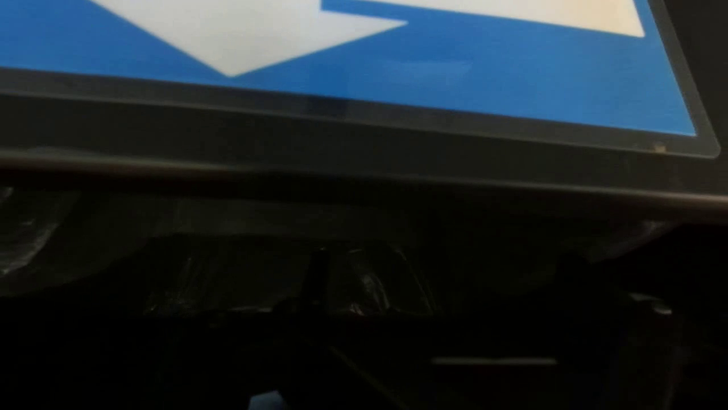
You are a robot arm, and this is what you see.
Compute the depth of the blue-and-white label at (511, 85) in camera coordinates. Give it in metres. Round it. around 0.13 m
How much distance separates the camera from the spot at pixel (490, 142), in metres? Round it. around 0.12 m
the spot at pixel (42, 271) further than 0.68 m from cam no
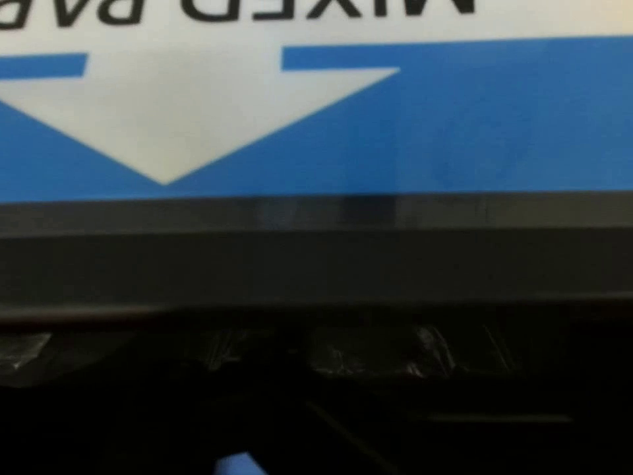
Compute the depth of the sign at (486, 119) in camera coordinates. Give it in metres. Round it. around 0.10 m
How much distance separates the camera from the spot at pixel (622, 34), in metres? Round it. around 0.11 m
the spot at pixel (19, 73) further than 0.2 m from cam no
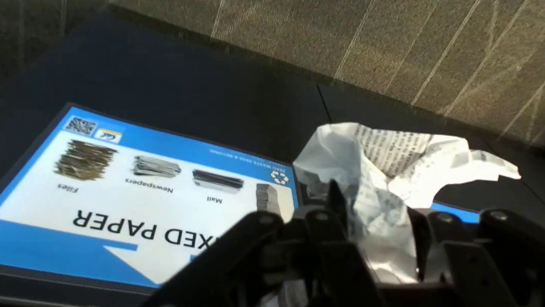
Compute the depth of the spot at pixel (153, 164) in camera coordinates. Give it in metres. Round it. around 0.41 m
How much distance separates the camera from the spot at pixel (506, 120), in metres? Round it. around 1.00 m
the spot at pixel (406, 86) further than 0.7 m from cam yes
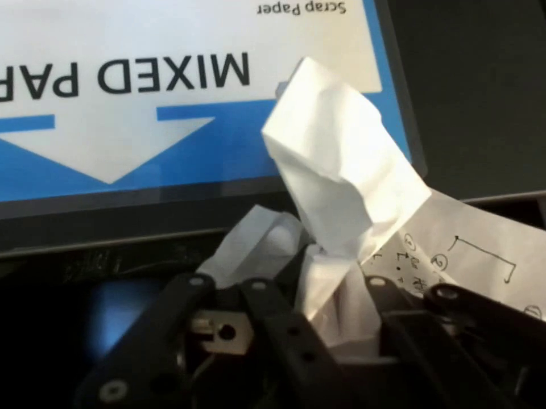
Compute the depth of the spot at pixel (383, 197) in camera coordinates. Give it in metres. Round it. around 0.14 m
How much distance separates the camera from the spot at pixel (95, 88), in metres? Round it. around 0.19 m
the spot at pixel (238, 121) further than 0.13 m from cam yes
